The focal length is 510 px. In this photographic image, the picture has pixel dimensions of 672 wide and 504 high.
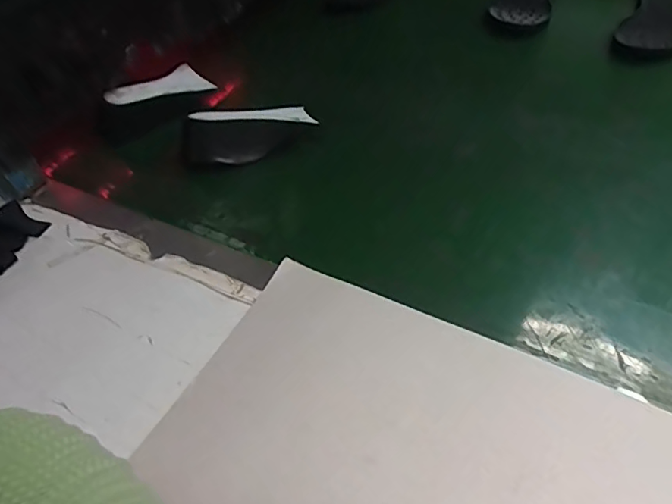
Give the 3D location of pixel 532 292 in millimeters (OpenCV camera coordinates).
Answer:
(164, 34, 424)

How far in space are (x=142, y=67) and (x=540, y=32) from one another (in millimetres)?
542

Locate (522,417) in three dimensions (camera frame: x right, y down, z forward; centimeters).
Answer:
(12.1, 10.8, 32.9)

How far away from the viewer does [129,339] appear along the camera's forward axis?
411 mm

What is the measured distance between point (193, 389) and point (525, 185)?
366 millimetres

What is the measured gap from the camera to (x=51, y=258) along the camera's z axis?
48.4cm

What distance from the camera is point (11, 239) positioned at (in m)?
0.491

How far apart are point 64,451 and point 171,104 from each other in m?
0.531

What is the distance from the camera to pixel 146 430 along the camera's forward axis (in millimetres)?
353

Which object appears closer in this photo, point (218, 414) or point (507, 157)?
point (218, 414)

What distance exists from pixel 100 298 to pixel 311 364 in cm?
20.4

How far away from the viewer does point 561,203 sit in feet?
1.608

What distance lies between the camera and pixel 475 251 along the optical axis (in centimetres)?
45.7

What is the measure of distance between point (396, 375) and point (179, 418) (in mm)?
155

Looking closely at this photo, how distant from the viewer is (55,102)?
0.578 meters

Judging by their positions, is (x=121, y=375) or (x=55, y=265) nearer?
(x=121, y=375)

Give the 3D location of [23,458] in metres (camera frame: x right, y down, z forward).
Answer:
(-0.149, 0.099, 0.240)

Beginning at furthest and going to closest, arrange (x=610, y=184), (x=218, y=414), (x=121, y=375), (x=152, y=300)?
(x=610, y=184) → (x=152, y=300) → (x=121, y=375) → (x=218, y=414)

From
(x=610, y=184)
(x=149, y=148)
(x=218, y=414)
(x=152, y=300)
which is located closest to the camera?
(x=218, y=414)

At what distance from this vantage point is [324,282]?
41.3 centimetres

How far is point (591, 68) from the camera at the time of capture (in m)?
0.656

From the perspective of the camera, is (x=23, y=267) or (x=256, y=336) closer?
(x=256, y=336)

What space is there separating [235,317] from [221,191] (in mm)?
219
